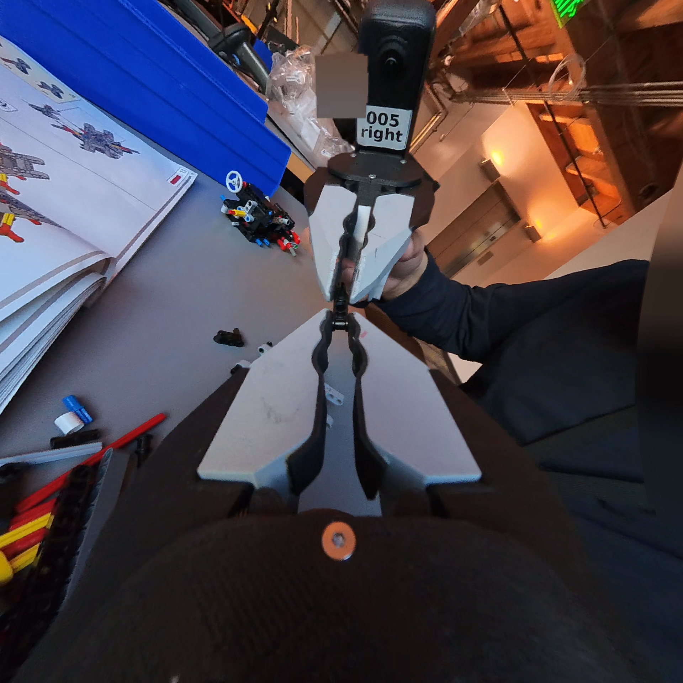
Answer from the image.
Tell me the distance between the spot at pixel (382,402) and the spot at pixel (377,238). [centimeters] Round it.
11

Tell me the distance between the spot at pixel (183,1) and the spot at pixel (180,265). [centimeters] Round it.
96

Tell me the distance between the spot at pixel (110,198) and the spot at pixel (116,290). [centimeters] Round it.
10

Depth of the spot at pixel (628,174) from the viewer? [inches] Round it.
143

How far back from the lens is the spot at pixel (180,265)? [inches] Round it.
10

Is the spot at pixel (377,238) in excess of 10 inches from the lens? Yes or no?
no

